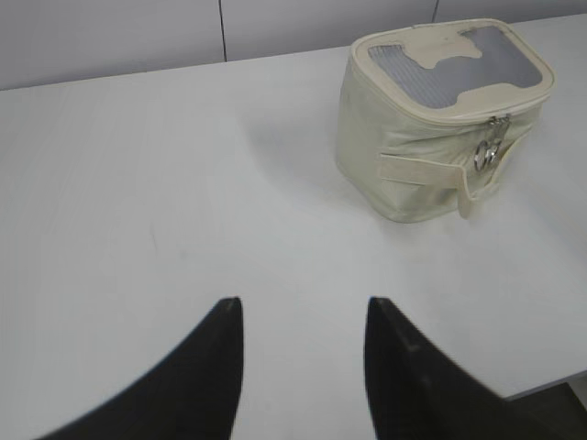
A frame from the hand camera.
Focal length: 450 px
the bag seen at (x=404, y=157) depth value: 36.8 cm.
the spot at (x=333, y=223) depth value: 43.6 cm.
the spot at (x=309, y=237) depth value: 42.3 cm.
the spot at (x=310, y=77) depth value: 61.1 cm.
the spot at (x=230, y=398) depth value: 10.2 cm.
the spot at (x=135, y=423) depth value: 6.5 cm.
